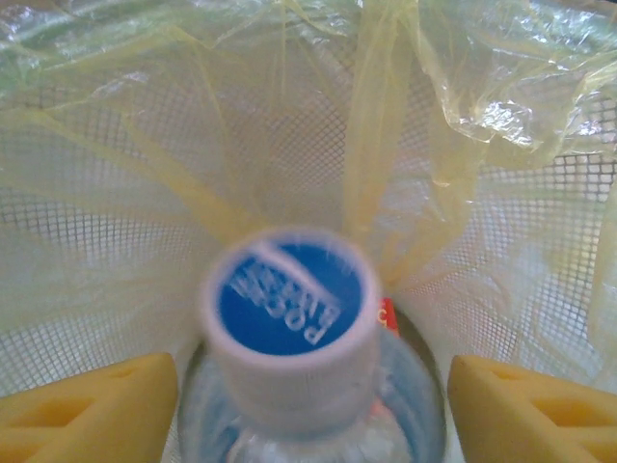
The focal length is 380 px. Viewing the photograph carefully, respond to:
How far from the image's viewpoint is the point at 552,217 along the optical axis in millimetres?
130

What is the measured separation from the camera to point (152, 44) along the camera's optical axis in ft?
0.359

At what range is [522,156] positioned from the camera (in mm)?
107

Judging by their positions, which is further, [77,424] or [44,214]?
[44,214]

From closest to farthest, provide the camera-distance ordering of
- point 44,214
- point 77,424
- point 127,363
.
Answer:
1. point 77,424
2. point 127,363
3. point 44,214

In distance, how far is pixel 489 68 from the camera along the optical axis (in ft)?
0.329

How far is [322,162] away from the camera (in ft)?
0.534

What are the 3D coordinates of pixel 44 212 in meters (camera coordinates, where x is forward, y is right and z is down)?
(0.129, -0.089, -0.007)

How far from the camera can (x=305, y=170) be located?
17.0cm

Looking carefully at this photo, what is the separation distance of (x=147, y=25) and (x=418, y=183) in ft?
0.363

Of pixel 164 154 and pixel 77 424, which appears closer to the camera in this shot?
pixel 77 424

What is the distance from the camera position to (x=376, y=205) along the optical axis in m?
0.186

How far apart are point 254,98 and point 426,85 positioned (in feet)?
0.184

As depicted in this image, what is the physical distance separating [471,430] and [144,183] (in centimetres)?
13.6

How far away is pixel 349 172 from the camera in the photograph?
0.164 meters

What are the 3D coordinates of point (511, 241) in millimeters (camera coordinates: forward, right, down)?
(155, 84, 3)

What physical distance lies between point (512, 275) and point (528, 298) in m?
0.012
